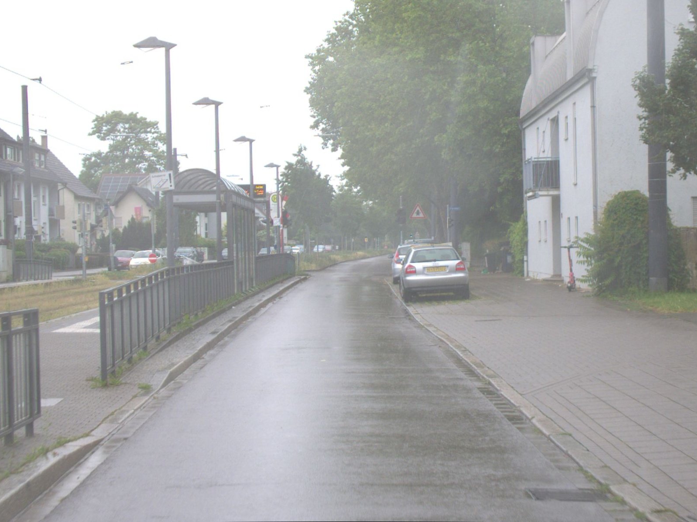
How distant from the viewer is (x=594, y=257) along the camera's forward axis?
1627 inches

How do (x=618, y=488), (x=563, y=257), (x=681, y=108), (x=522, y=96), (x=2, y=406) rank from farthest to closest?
1. (x=522, y=96)
2. (x=563, y=257)
3. (x=681, y=108)
4. (x=2, y=406)
5. (x=618, y=488)

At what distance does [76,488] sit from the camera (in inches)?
366

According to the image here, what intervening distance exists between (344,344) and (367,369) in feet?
11.0

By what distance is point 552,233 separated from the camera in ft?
167

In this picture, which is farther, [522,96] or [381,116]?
[381,116]

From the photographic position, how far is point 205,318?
78.2 ft

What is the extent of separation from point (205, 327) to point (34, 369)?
12606 mm

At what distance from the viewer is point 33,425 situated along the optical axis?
36.9 feet

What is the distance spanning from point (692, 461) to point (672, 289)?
22598mm

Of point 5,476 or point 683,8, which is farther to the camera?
point 683,8

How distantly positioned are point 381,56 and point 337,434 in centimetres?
5559

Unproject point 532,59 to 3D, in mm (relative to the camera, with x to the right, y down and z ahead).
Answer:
(7213, -7859, 58625)

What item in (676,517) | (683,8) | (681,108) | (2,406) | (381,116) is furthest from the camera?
(381,116)

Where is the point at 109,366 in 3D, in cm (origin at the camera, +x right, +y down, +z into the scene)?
(-272, 119, 1698)

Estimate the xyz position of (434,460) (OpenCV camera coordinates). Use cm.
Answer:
(61, 142, 1072)

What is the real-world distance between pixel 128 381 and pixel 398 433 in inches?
177

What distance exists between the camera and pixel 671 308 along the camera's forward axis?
28.5m

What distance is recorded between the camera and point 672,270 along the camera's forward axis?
3310cm

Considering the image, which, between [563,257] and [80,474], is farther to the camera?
[563,257]

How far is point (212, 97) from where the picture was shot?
1310 inches

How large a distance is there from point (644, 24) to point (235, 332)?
17.8 meters

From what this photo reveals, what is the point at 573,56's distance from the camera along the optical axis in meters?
44.5
